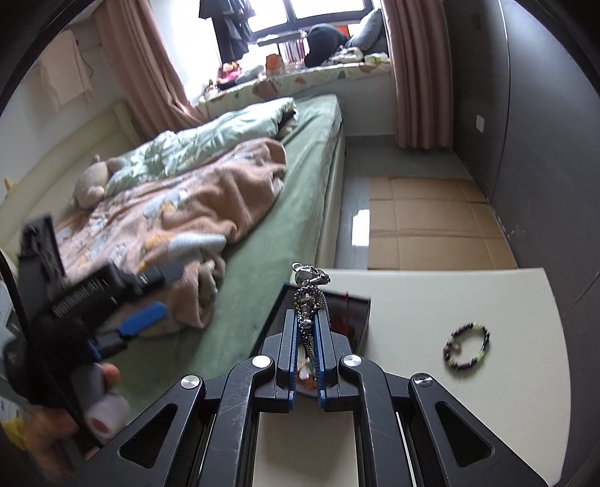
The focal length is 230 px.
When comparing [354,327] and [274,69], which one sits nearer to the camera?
[354,327]

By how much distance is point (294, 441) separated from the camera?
0.644 feet

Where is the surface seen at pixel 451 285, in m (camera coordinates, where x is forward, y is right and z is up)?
(0.275, 0.208, -0.038)

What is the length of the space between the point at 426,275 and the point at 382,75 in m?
1.493

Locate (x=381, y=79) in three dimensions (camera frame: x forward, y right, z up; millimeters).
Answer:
(1119, 511, 1176)

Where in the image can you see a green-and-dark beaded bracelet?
(467, 347)

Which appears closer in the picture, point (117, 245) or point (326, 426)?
point (326, 426)

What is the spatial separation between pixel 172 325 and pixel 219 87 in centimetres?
219.9

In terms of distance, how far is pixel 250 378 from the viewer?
6.7 centimetres

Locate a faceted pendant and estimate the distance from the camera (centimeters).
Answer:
[308,296], 13.6 centimeters

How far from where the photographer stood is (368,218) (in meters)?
1.044

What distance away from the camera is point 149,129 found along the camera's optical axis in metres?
1.518

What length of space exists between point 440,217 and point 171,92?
6.812ft

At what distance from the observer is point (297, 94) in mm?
1312

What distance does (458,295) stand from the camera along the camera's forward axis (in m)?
0.263

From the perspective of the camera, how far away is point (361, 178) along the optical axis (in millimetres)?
1273

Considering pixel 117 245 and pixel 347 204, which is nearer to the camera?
pixel 117 245

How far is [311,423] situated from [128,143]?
248.7 cm

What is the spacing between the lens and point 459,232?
85.7 centimetres
